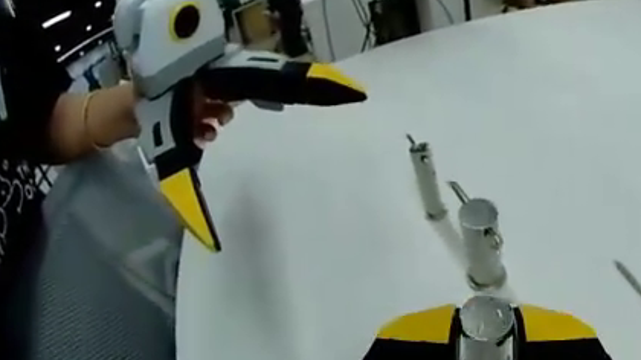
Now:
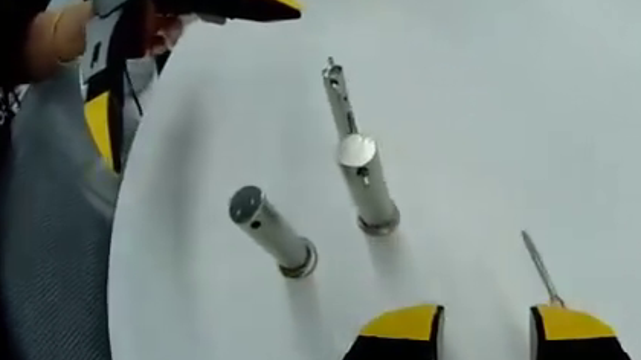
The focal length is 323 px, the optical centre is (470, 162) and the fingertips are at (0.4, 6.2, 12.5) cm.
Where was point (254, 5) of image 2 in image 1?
[314, 89]
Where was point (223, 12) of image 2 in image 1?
[280, 98]
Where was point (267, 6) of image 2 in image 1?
[329, 90]
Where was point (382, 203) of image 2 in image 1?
[490, 262]
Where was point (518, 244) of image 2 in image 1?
[613, 274]
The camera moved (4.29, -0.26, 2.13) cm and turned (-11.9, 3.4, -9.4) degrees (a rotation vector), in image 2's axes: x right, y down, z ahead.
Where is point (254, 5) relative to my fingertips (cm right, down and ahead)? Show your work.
In image 1: (314, 89)
Lens distortion: too large to triangulate
Depth: about 16.9 cm
Right of the camera: about -15.3 cm
Down from the camera: about -11.1 cm
Offset = (right, down, depth) - fingertips = (-15.3, -11.1, 16.9) - (0.4, 6.2, 12.5) = (-15.7, -17.3, 4.4) cm
Between the fingers? no
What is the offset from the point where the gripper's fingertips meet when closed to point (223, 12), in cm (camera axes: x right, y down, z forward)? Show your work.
In image 1: (280, 98)
Lens distortion: too large to triangulate
Depth: about 16.4 cm
Right of the camera: about -18.1 cm
Down from the camera: about -10.9 cm
Offset = (right, down, depth) - fingertips = (-18.1, -10.9, 16.4) - (0.4, 6.2, 12.5) = (-18.5, -17.1, 3.9) cm
Between the fingers? no
